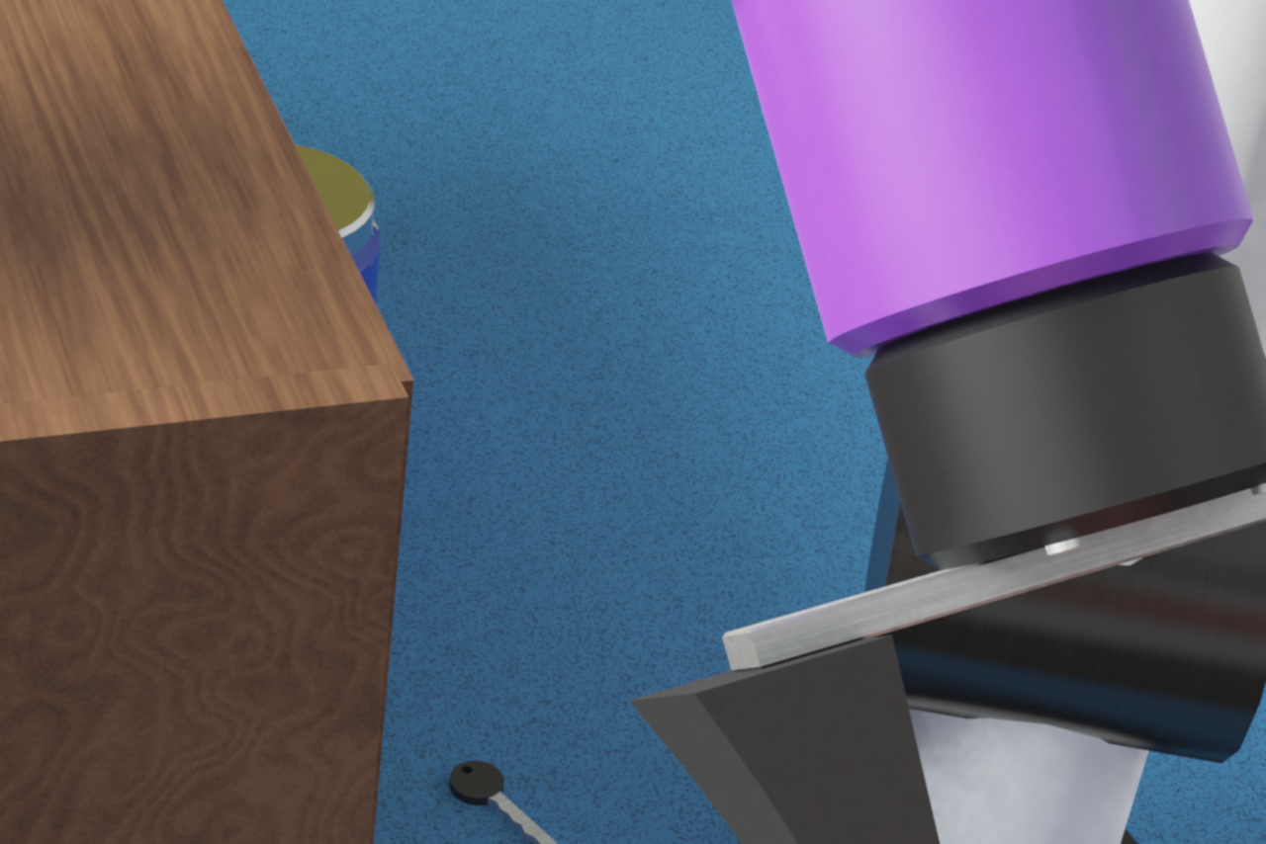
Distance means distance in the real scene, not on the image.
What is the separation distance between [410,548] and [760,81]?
2.206ft

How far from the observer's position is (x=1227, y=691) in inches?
30.15

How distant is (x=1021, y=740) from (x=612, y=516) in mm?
319

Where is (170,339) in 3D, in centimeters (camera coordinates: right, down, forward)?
(-11.0, -2.0, 63.3)

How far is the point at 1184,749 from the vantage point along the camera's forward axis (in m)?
0.80

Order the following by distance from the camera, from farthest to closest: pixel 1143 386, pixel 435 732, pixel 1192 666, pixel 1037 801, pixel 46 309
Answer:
1. pixel 435 732
2. pixel 1037 801
3. pixel 1192 666
4. pixel 46 309
5. pixel 1143 386

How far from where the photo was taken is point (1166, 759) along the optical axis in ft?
3.30

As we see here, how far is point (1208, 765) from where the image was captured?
1.01m

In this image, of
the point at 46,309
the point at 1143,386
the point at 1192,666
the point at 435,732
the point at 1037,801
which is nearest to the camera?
the point at 1143,386

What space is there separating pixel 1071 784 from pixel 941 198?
18.42 inches

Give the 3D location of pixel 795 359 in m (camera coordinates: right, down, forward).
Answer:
(0.073, -0.028, 1.203)

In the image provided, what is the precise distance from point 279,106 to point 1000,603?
67.4cm

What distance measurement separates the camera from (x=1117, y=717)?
0.78 metres

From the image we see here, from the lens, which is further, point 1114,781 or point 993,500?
point 1114,781

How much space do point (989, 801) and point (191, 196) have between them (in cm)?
31.3

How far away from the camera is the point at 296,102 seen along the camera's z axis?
134.2 cm

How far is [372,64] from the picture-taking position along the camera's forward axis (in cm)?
138.5

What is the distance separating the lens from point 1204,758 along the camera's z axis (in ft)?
2.63

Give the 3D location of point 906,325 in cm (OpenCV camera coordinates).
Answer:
(3.9, -1.4, 38.3)

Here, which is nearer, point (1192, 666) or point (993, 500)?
point (993, 500)

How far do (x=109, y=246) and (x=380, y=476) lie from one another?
94 mm

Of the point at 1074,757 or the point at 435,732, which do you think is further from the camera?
the point at 435,732

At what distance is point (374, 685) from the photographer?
674mm
